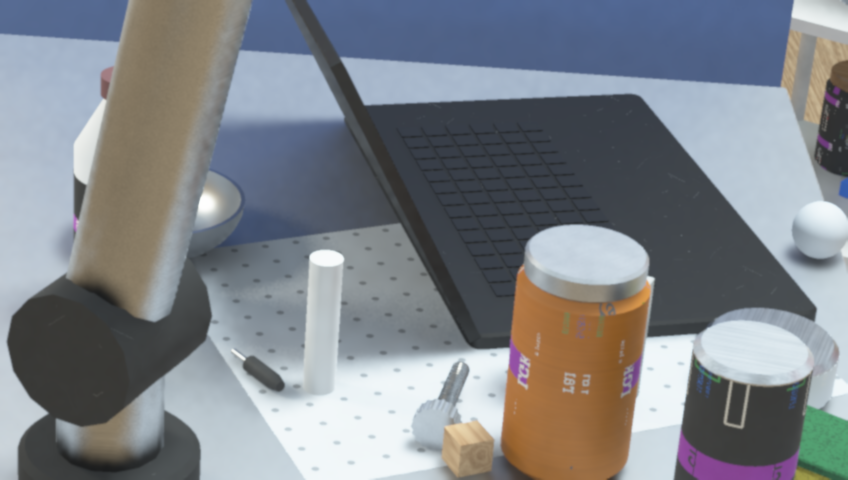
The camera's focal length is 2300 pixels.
[request] I want to know how far the jar at x=575, y=354 is from the camera. Report lengths in meters.
[reply] 1.29m
[request] What depth would a depth sensor at the camera report for the cube at x=467, y=448 (meters)?
[reply] 1.33m
[request] which is deeper the plug at x=260, y=371 or the surface at x=480, y=174
[reply] the surface at x=480, y=174
[request] Could you tell me how far apart the bolt at x=440, y=409 and the surface at x=67, y=329 really are (meters)?
[reply] 0.25m
[request] What's the range from the camera to the bolt at x=440, y=409 (meters)?
[reply] 1.34m
